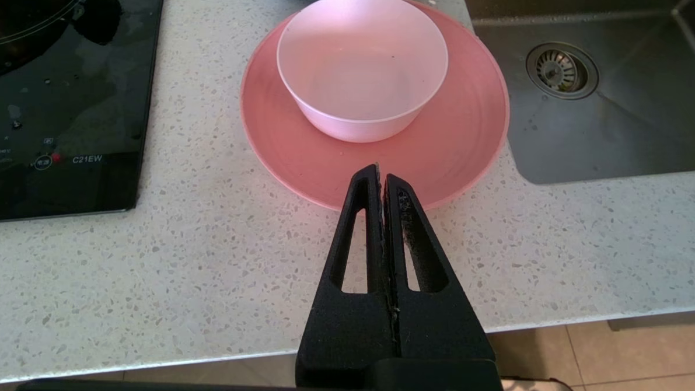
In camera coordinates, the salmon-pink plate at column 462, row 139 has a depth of 26.5 cm.
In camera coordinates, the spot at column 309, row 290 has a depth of 23.9 cm.
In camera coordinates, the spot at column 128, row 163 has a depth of 26.0 cm.
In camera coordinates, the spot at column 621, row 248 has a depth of 26.1 cm.
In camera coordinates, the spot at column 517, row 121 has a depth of 30.6 cm.
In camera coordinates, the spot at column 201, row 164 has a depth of 26.7 cm.
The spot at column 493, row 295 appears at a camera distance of 24.4 cm.
